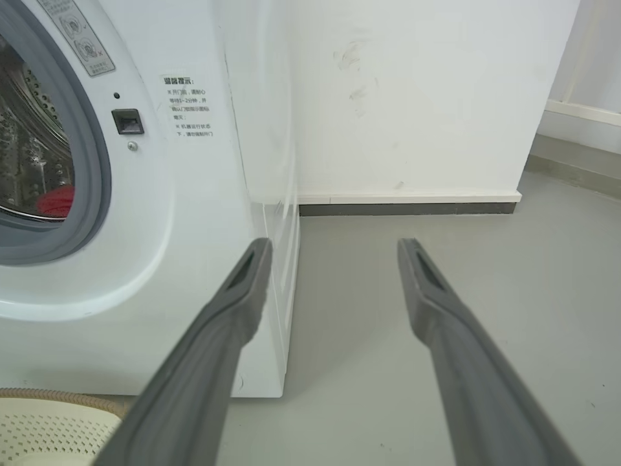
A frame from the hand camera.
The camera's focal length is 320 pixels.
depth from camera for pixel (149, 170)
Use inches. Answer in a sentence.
That's 12.5 in.
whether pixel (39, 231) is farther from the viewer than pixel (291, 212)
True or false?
False
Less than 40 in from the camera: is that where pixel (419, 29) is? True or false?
True
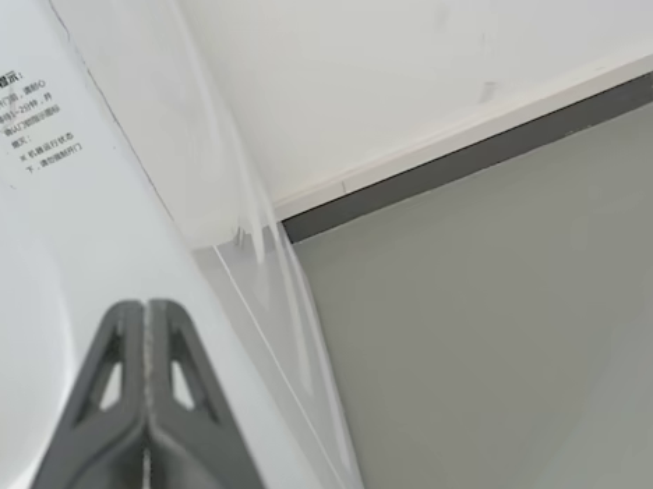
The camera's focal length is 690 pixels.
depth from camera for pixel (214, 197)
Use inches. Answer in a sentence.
That's 19.2 in.
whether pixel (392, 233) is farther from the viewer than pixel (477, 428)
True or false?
True
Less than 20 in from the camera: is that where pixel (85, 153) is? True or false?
True
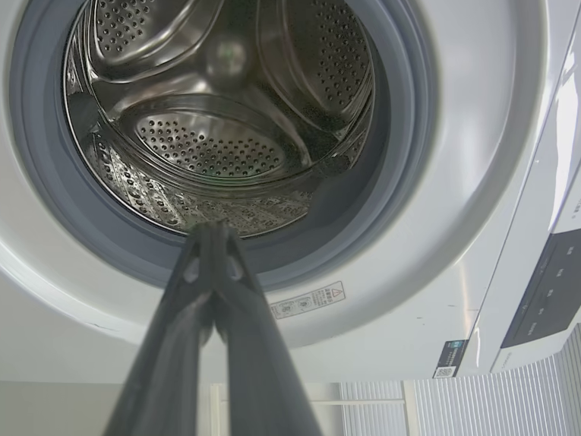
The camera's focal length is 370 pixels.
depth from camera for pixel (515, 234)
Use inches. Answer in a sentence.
That's 14.4 in.
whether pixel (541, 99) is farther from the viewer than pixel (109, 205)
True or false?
False
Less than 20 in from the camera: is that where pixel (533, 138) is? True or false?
True
